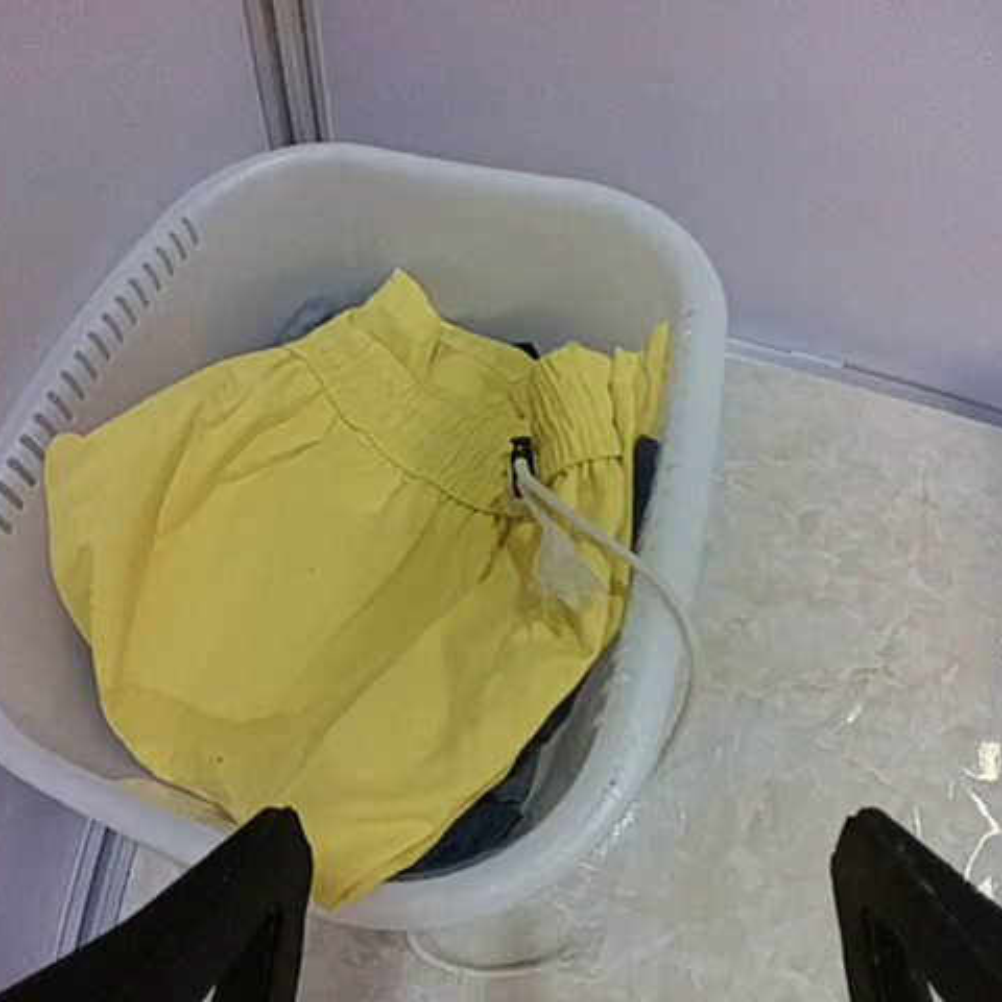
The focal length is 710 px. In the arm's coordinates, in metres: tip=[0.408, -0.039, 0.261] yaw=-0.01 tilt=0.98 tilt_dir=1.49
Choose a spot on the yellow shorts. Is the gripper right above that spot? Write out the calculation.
Yellow shorts: pixel (293, 543)
Spot straight below the gripper: (531, 867)
Offset right in the image ≈ -0.105 m
Offset up in the image ≈ 0.130 m
Image right, in the arm's axes = (cos(yaw), sin(yaw)) = (cos(-0.01), sin(-0.01)) = (1.000, -0.010)
Image up, in the arm's axes = (-sin(yaw), cos(yaw)) = (0.010, 1.000)
Move = offset right * image right + offset up * image up = -0.105 * (1.000, -0.010) + 0.130 * (0.010, 1.000) = (-0.104, 0.131) m
New position = tip + move = (0.408, -0.039) + (-0.104, 0.131) = (0.304, 0.092) m
Distance to move = sqrt((-0.104)^2 + 0.131^2) = 0.167 m
Lined up (within 0.02 m)? 0.167 >= 0.02, so no
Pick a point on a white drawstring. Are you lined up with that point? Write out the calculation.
White drawstring: pixel (566, 579)
Spot straight below the gripper: (531, 867)
Offset right in the image ≈ 0.010 m
Offset up in the image ≈ 0.093 m
Image right, in the arm's axes = (cos(yaw), sin(yaw)) = (cos(-0.01), sin(-0.01)) = (1.000, -0.010)
Image up, in the arm's axes = (-sin(yaw), cos(yaw)) = (0.010, 1.000)
Move = offset right * image right + offset up * image up = 0.010 * (1.000, -0.010) + 0.093 * (0.010, 1.000) = (0.011, 0.093) m
New position = tip + move = (0.408, -0.039) + (0.011, 0.093) = (0.419, 0.054) m
Distance to move = sqrt(0.011^2 + 0.093^2) = 0.094 m
Lined up (within 0.02 m)? 0.094 >= 0.02, so no
